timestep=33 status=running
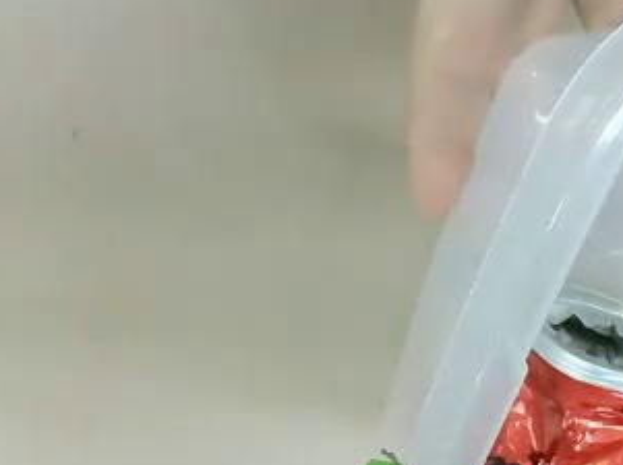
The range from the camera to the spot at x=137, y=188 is 31.4 cm.
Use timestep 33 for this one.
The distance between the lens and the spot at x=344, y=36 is 30.2 cm.
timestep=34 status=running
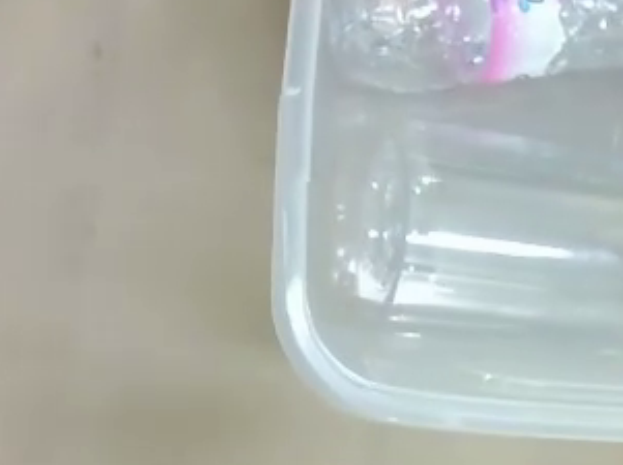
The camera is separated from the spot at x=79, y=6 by 37.8 cm.
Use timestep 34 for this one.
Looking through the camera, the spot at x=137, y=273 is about 36.8 cm away.
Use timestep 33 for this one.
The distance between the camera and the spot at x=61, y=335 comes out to 33.0 cm.
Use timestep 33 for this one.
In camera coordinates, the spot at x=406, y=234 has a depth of 32.9 cm.
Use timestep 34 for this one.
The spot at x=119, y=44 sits 38.0 cm from the camera.
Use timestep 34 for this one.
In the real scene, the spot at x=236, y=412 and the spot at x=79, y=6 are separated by 22.9 cm, point to point.
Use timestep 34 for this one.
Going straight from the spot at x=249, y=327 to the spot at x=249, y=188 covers 7.0 cm.
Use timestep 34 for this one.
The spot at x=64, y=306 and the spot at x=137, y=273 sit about 4.0 cm from each other.
